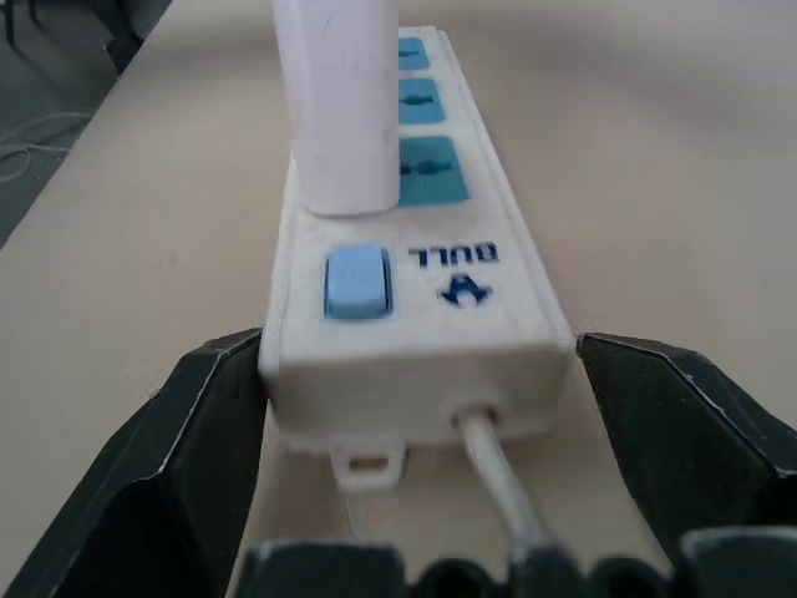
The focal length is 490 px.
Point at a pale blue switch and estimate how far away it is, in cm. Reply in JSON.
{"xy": [358, 268], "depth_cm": 9.4}
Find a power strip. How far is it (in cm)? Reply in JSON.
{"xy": [416, 314], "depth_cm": 8.9}
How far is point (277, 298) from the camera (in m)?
0.094
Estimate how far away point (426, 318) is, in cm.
8.8
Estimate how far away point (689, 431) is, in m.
0.069
